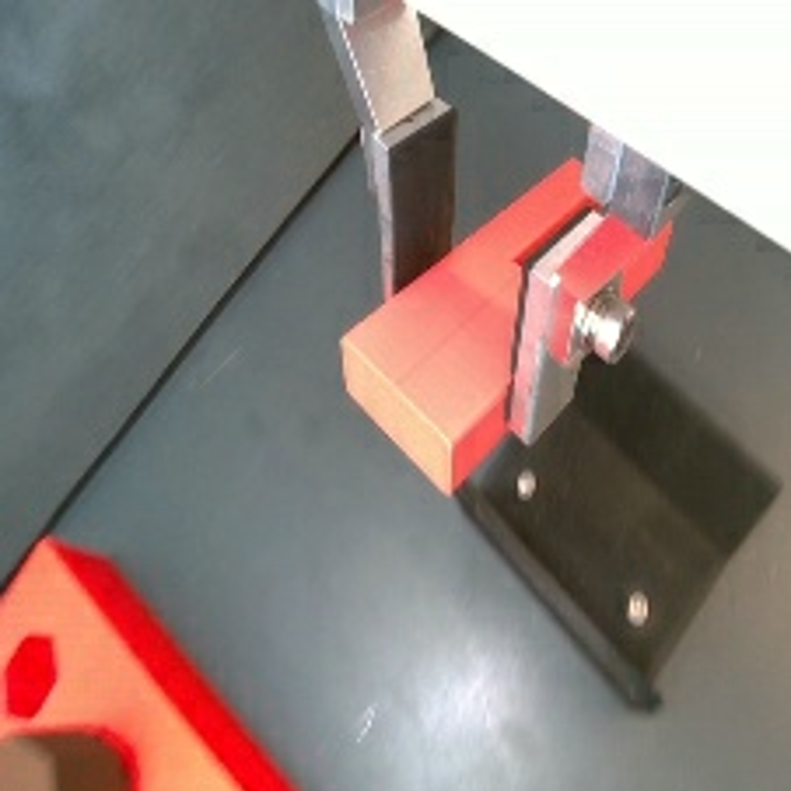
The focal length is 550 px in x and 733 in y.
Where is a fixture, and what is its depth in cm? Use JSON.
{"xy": [645, 530], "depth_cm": 29.2}
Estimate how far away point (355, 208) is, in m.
0.391
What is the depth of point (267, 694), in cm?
32.0
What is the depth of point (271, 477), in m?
0.354
